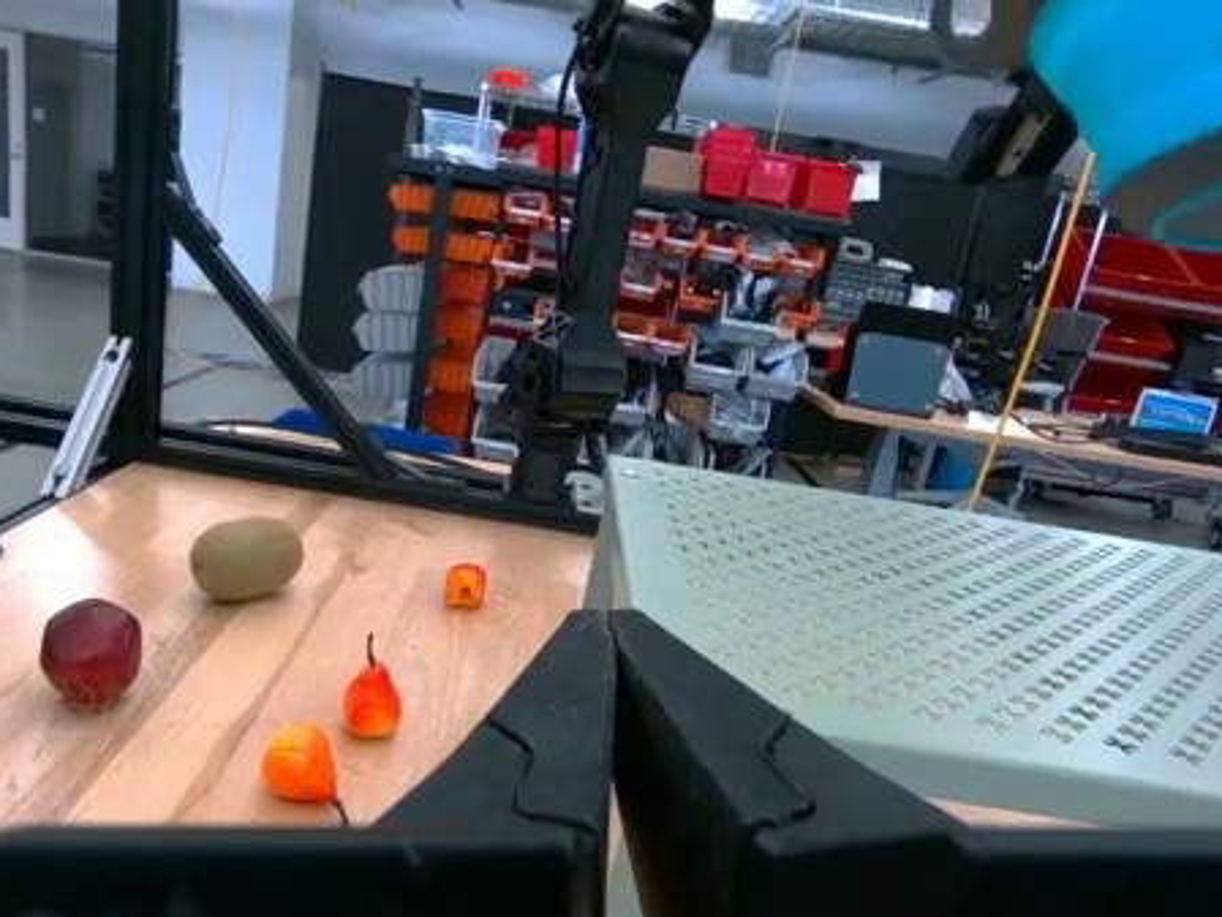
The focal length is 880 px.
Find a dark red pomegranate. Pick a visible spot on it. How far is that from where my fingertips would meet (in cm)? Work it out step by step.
Where the fingertips would meet: pixel (600, 644), depth ≈ 10.9 cm
Dark red pomegranate: pixel (91, 643), depth ≈ 40.7 cm
Forward = object depth - fingertip depth = 40.7 - 10.9 = 29.8 cm
Right of the fingertips ≈ -20.8 cm
Down from the fingertips ≈ 5.1 cm
Total distance = sqrt(forward^2 + right^2 + down^2) = sqrt(29.8^2 + (-20.8)^2 + 5.1^2) = 36.7 cm
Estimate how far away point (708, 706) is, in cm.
7.7
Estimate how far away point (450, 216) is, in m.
2.74
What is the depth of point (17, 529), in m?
0.60
